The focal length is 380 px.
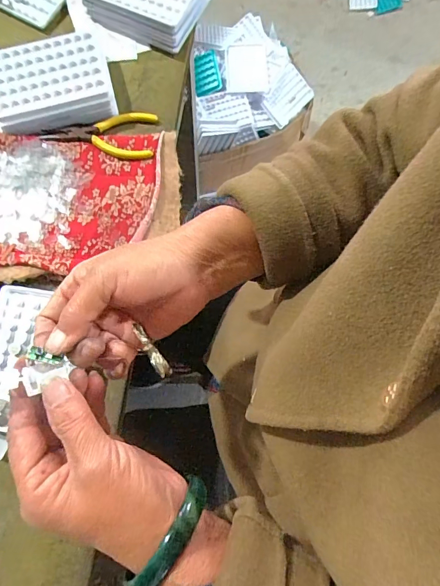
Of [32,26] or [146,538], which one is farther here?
[32,26]

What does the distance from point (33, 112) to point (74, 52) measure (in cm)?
8.4

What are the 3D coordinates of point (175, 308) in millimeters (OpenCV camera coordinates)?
(-32, 11, 268)

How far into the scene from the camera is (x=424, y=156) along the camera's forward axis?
18.0 centimetres

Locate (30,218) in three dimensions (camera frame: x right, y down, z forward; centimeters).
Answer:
(-19.5, -7.6, 38.4)

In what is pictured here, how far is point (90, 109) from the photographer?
409 mm

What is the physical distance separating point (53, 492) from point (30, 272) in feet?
0.745

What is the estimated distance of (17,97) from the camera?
1.301ft

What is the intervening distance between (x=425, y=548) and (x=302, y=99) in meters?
0.935

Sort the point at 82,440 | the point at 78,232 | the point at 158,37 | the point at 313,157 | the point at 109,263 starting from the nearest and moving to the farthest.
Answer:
the point at 82,440 < the point at 109,263 < the point at 313,157 < the point at 78,232 < the point at 158,37

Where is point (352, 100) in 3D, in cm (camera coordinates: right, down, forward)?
(45.3, -66.0, 132.1)

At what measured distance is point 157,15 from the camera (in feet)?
1.365

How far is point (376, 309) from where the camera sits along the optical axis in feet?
0.640

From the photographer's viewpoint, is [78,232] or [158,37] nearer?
[78,232]

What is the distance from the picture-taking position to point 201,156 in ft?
2.893

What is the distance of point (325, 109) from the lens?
1.266 meters

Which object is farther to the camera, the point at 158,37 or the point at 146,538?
the point at 158,37

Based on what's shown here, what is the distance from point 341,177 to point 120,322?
19.7cm

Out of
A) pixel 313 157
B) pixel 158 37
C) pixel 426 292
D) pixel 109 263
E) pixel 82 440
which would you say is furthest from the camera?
pixel 158 37

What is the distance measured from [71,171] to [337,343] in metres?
0.334

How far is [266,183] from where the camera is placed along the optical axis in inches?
10.73

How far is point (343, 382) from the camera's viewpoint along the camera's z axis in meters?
0.210
